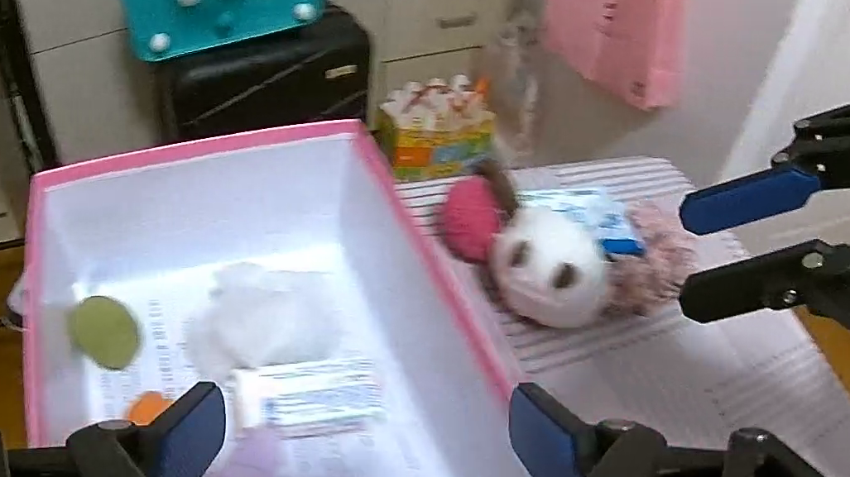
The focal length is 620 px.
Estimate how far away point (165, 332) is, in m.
0.391
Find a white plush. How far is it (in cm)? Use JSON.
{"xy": [549, 267], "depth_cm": 37.7}
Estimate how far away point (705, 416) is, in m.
0.375
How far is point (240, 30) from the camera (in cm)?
89.3
